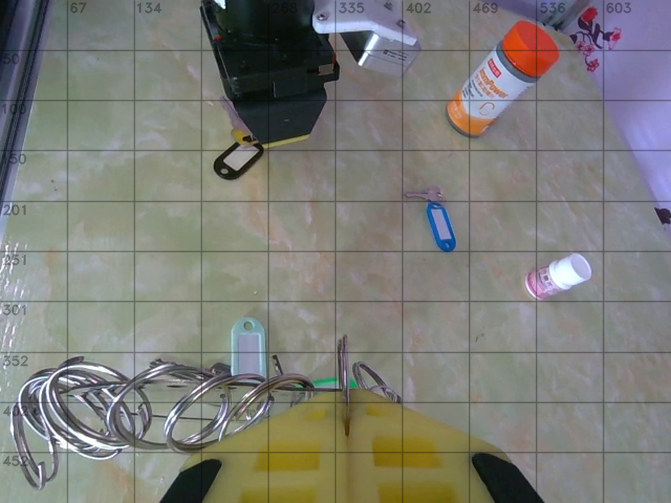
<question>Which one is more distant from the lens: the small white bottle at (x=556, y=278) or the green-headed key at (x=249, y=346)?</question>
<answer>small white bottle</answer>
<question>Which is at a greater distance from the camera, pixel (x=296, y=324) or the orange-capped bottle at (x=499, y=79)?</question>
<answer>orange-capped bottle at (x=499, y=79)</answer>
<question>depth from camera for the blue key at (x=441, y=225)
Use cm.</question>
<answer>37.1</answer>
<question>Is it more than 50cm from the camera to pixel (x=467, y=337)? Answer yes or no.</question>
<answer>No</answer>
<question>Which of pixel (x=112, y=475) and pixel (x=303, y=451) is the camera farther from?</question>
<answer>pixel (x=112, y=475)</answer>
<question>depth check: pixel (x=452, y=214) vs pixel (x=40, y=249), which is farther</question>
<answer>pixel (x=452, y=214)</answer>
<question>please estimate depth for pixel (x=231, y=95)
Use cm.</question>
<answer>23.4</answer>
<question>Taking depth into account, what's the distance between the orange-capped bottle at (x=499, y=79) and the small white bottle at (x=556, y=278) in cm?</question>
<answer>19.3</answer>
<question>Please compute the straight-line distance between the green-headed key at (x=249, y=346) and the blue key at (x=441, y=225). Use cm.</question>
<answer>20.5</answer>
